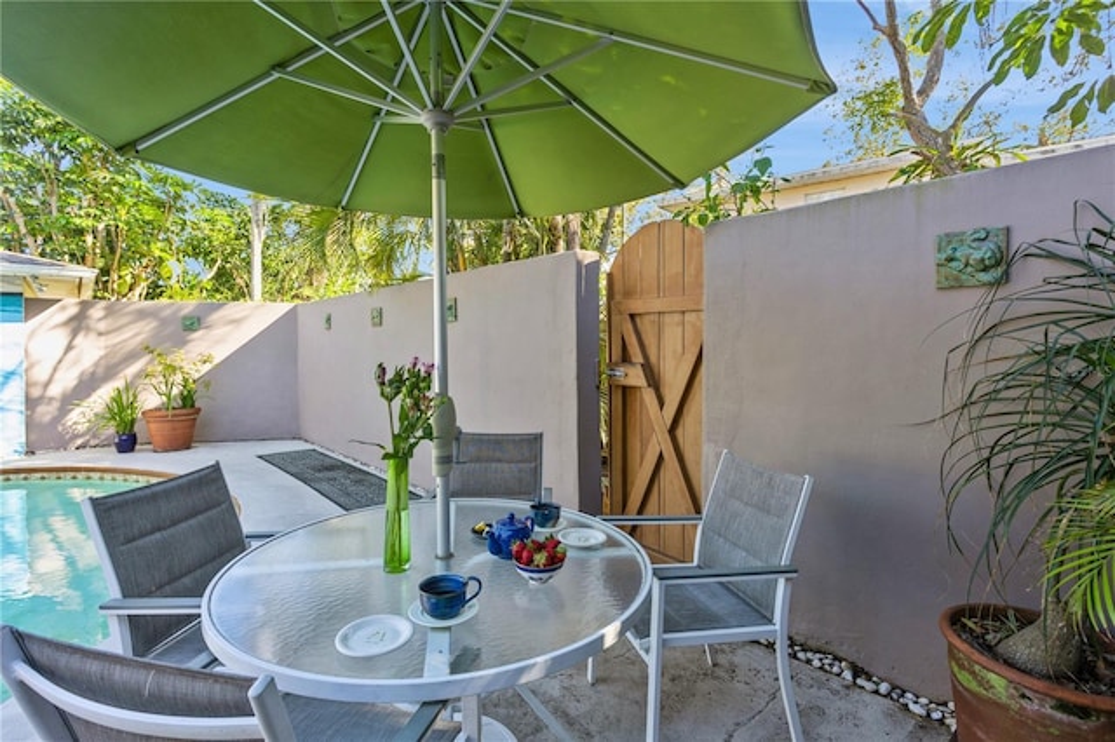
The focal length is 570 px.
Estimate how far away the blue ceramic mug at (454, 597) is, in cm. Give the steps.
Endpoints: (418, 589), (482, 589)
True size ≈ 15.9 cm
Size in the image = 482 − 418 = 64 px
Distance = focal length × true size / size in the image = 570 × 15.9 / 64 = 141.6 cm
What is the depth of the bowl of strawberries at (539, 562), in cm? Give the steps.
Endpoints: (511, 558), (567, 558)
True size ≈ 16.1 cm
Size in the image = 567 − 511 = 56 px
Distance = focal length × true size / size in the image = 570 × 16.1 / 56 = 163.9 cm
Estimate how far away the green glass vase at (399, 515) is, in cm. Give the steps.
Endpoints: (397, 457), (397, 573)
True size ≈ 35.3 cm
Size in the image = 573 − 457 = 116 px
Distance = focal length × true size / size in the image = 570 × 35.3 / 116 = 173.5 cm
